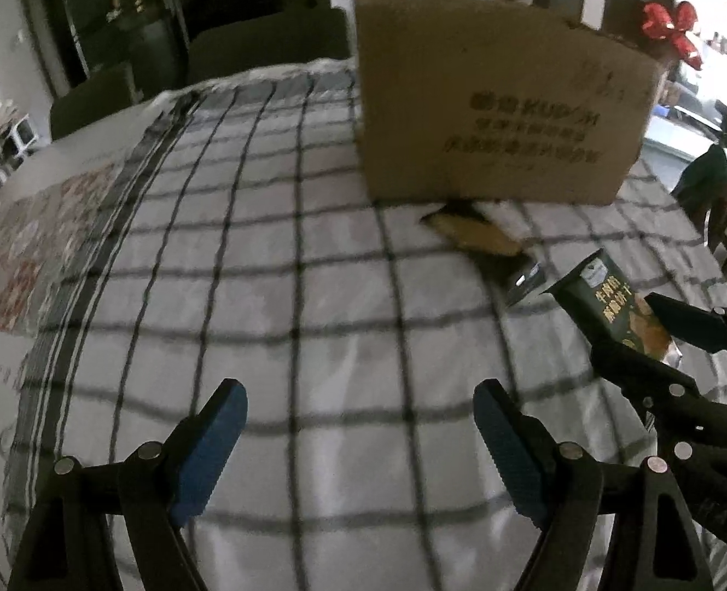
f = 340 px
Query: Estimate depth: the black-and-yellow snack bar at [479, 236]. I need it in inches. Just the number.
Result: 8.2
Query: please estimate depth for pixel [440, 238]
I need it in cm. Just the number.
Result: 22.5
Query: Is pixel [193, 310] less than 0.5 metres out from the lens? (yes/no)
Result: Yes
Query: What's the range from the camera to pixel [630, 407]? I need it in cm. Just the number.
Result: 14.4
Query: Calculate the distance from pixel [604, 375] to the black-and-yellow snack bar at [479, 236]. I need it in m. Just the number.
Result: 0.125
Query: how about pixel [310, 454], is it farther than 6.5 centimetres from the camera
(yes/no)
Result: Yes
